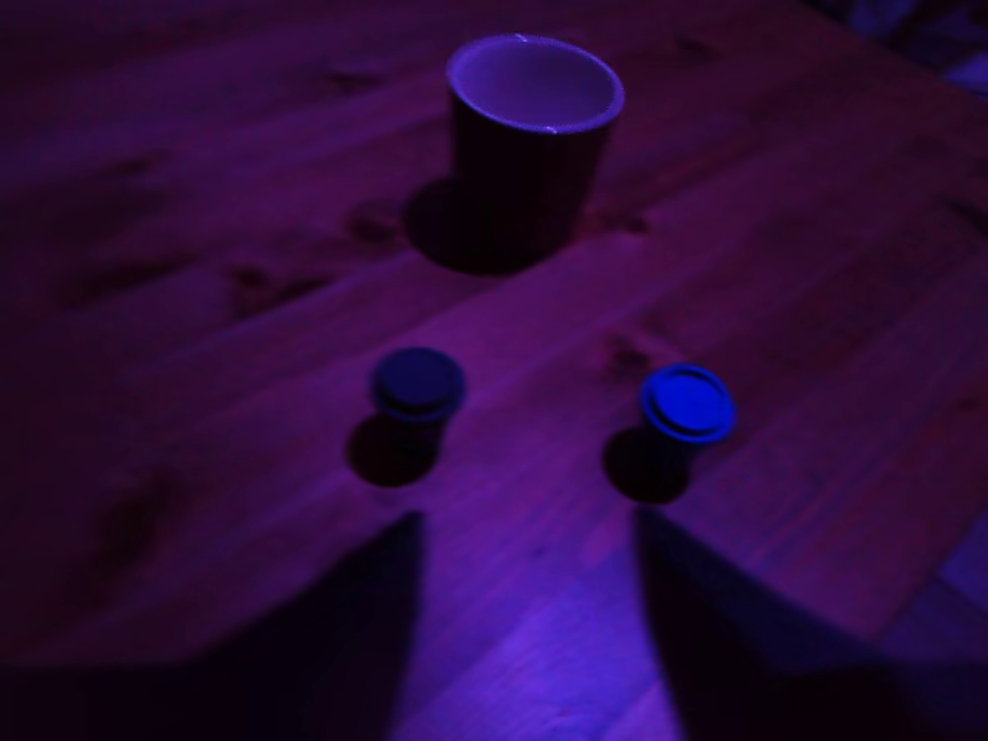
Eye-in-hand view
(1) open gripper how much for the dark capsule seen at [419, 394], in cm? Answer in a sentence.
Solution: The real width of the dark capsule seen at [419, 394] is roughly 3.5 centimetres.
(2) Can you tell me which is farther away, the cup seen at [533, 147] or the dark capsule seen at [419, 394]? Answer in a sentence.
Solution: When the cup seen at [533, 147] and the dark capsule seen at [419, 394] are compared by camera distance, the farther is the cup.
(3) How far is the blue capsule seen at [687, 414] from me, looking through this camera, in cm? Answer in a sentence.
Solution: Measured from the camera, the blue capsule seen at [687, 414] is 27.1 centimetres away.
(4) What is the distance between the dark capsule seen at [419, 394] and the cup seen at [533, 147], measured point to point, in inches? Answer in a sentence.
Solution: The straight-line distance between the dark capsule seen at [419, 394] and the cup seen at [533, 147] is 5.0 inches.
